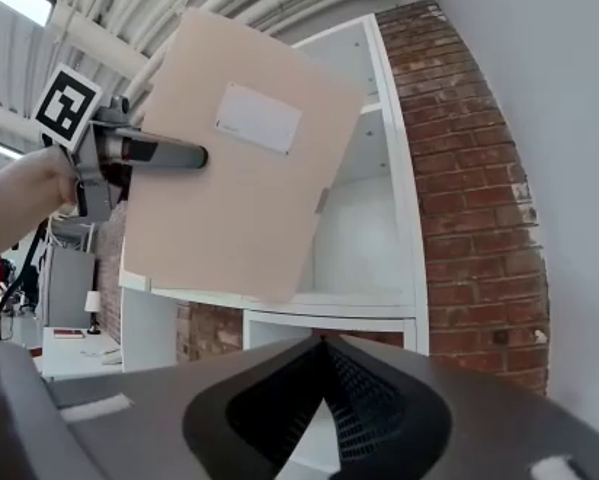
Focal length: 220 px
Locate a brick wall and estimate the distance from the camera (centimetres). [474, 195], 45.3 cm
